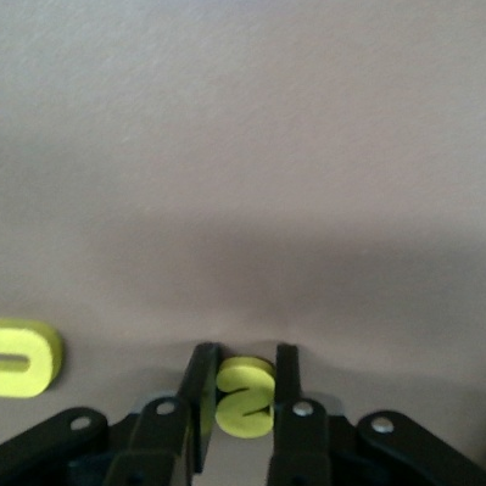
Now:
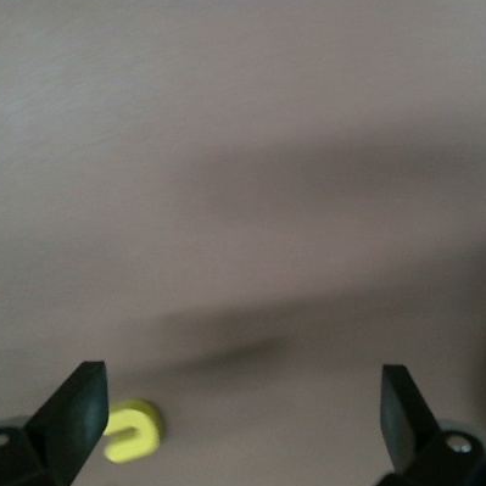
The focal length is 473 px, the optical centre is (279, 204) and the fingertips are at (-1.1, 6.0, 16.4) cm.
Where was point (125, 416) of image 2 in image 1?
[21, 340]
